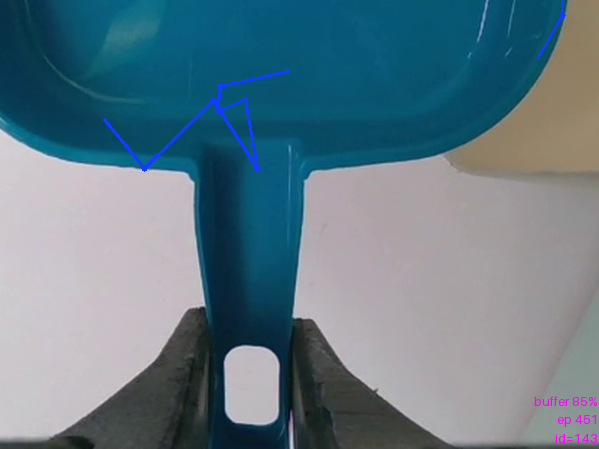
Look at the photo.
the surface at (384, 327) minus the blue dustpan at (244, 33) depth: 382 millimeters
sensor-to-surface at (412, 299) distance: 505 millimeters
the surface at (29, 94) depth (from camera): 123 millimeters
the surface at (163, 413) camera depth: 82 millimeters
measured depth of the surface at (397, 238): 481 millimeters
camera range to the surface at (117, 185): 446 millimeters
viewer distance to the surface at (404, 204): 469 millimeters
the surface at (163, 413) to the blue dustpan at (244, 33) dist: 83 millimeters
